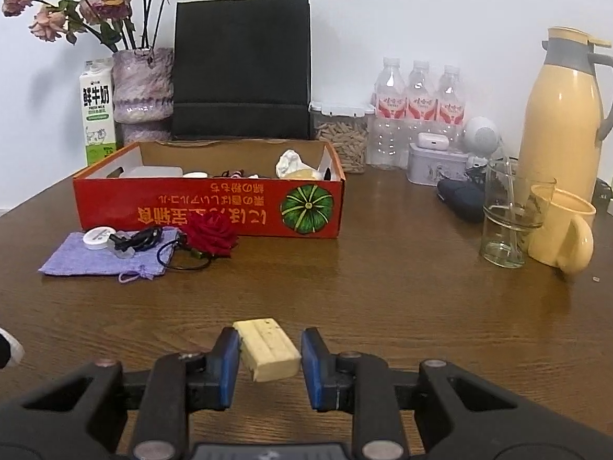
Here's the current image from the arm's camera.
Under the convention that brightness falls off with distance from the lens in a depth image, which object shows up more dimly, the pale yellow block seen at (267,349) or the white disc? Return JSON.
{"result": "the white disc"}
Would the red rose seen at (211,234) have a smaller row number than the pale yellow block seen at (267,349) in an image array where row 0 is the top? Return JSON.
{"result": "yes"}
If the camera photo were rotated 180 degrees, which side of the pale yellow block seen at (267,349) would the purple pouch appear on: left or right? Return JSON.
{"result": "right"}
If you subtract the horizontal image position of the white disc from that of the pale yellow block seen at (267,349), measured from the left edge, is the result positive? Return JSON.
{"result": "yes"}
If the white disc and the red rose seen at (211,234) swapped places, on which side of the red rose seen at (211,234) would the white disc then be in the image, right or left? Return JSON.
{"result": "right"}
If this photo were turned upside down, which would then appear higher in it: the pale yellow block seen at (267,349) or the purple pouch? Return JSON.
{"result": "the pale yellow block"}
